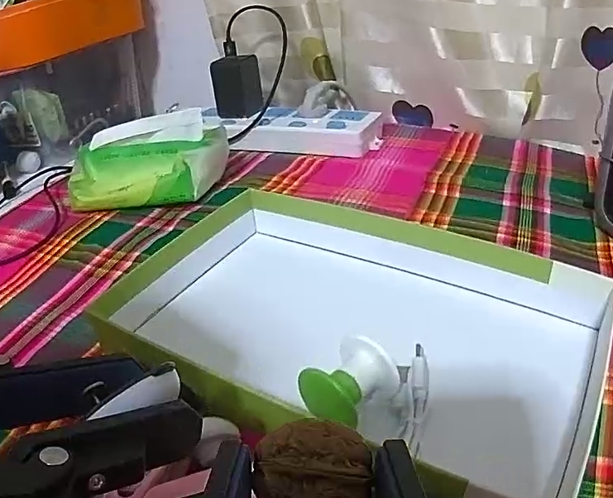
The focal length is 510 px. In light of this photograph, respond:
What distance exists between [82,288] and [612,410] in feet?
1.10

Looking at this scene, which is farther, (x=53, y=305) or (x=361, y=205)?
(x=361, y=205)

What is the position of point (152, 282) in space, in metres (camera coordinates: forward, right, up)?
(0.287, -0.089, -0.018)

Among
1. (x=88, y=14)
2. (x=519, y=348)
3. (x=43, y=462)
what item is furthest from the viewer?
(x=88, y=14)

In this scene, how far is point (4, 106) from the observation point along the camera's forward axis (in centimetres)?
57.4

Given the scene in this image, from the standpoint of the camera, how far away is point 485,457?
0.19 m

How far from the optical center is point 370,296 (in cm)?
29.2

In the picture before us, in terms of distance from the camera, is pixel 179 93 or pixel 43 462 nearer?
pixel 43 462

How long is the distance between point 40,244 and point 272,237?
205 mm

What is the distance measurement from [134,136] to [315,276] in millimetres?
232

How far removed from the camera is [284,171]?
0.46 m

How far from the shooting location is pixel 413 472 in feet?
0.32

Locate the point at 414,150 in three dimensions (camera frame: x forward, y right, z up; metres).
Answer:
(0.493, 0.106, 0.100)

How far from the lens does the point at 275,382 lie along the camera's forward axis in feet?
0.79

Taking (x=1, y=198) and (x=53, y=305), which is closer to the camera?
(x=53, y=305)

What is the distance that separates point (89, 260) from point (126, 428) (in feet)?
0.90

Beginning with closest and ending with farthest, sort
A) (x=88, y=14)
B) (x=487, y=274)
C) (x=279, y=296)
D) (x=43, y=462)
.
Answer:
(x=43, y=462) < (x=487, y=274) < (x=279, y=296) < (x=88, y=14)

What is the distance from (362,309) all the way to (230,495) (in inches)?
7.75

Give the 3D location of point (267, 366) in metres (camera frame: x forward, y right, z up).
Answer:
(0.253, -0.020, -0.059)

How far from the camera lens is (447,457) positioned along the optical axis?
0.20 meters

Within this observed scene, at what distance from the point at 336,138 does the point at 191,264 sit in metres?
0.23

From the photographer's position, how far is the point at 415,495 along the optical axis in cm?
8.9

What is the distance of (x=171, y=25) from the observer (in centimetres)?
63.5
